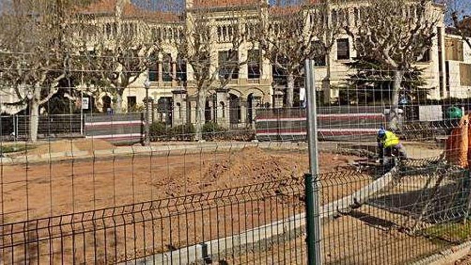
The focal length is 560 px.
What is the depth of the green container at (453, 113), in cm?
993.0
